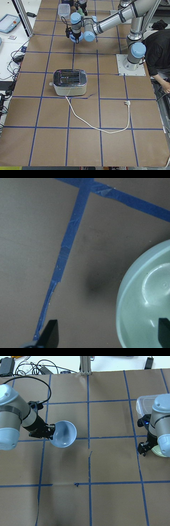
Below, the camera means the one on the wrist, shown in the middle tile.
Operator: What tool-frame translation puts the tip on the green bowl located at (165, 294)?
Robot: Travel 7 cm right, 2 cm up and 3 cm forward.
